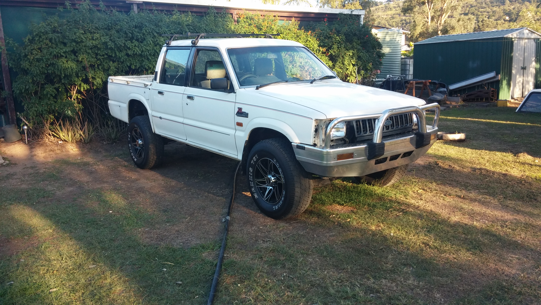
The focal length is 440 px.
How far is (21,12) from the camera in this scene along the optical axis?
9.79 m

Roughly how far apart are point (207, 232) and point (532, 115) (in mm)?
11054

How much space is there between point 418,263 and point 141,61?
8001mm

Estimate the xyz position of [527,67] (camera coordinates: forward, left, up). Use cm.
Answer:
(1688, -994, 328)

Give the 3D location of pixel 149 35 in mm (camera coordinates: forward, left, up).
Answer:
(9898, 2740, 2655)

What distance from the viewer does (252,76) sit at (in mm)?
5449

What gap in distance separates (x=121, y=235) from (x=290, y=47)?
333cm

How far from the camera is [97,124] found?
32.2 feet

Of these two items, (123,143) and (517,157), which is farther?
(123,143)

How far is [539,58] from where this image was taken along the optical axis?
17266 millimetres

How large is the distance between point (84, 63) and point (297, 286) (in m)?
7.54

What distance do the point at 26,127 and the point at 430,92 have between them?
12736mm

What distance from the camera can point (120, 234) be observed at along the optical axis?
15.1ft

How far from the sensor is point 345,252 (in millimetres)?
4047

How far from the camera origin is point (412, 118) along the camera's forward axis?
194 inches

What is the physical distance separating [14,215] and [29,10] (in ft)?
21.6

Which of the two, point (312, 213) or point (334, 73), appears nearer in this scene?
point (312, 213)

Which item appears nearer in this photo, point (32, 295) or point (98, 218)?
point (32, 295)

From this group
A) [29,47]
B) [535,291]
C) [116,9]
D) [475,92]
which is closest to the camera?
[535,291]

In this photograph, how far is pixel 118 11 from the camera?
11.3m

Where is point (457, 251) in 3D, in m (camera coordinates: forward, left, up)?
(3.97, -1.70, -0.90)

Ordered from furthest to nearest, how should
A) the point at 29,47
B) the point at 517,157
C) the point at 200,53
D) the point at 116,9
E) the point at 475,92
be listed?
the point at 475,92
the point at 116,9
the point at 29,47
the point at 517,157
the point at 200,53

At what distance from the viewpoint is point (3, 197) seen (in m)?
5.95
